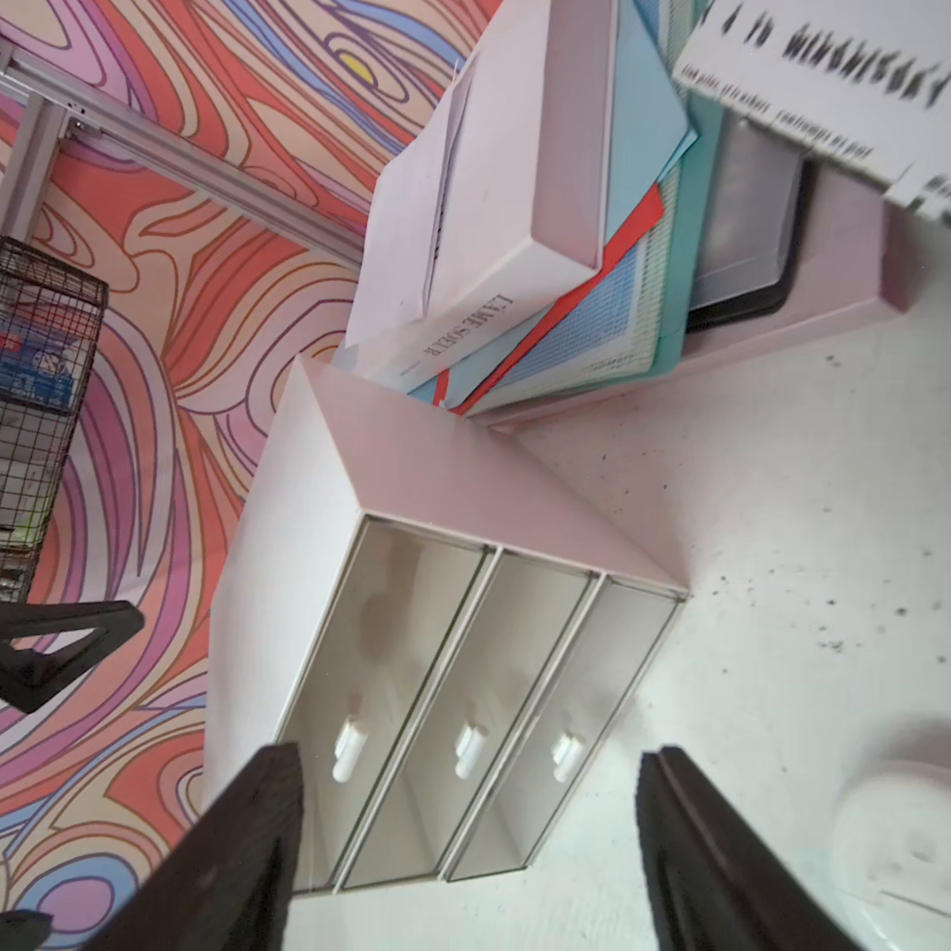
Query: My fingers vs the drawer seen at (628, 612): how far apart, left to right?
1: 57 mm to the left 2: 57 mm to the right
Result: 2: 57 mm to the right
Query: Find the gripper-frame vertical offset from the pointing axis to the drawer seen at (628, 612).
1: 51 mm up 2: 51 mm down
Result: 2: 51 mm down
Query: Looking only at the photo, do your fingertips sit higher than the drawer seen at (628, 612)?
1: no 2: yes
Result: 1: no
